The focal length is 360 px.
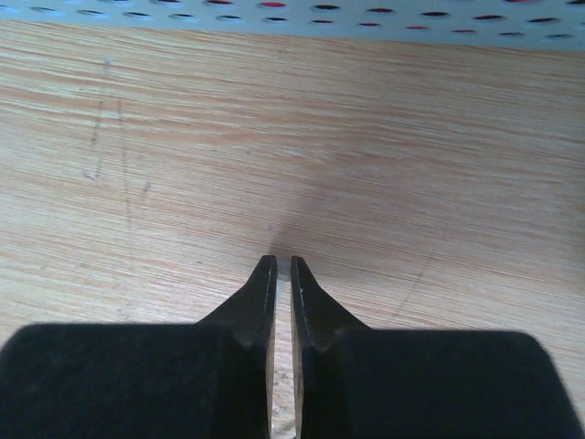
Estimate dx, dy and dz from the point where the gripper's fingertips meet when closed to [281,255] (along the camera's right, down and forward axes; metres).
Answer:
(0.000, -0.004, 0.005)

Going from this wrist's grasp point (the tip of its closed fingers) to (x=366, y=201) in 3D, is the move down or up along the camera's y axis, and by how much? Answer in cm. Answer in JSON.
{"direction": "up", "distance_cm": 2.6}

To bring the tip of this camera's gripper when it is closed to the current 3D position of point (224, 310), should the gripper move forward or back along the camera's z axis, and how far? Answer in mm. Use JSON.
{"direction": "back", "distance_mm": 61}

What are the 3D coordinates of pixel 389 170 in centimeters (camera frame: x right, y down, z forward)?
(3.9, -2.1, 14.6)

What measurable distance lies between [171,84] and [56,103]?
4.7 cm

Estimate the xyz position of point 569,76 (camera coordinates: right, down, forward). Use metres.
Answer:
(0.106, -0.056, 0.137)

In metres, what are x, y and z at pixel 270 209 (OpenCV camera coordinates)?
(-0.010, -0.005, 0.150)

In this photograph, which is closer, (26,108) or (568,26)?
(568,26)

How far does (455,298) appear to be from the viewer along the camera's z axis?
156mm

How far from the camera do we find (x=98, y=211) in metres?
0.151

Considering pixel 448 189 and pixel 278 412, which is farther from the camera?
pixel 278 412

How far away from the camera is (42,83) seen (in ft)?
0.460

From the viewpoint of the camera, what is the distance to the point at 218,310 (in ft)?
0.292

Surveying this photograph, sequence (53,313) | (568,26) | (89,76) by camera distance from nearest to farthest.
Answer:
1. (568,26)
2. (89,76)
3. (53,313)

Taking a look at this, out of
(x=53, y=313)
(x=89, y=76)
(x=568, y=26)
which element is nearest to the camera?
(x=568, y=26)

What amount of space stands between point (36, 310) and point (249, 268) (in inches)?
3.93

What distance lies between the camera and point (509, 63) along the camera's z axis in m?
0.136

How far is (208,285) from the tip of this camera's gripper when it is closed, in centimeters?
3.4

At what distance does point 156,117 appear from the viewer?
142 millimetres

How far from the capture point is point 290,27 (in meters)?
0.122

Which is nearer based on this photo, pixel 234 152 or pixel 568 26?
pixel 568 26

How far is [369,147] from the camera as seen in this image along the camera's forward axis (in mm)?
144

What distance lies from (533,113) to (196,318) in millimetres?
164

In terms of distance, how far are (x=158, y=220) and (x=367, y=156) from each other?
9.1 centimetres

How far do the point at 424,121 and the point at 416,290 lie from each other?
0.071m

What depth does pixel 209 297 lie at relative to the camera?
158mm

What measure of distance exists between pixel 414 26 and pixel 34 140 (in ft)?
0.494
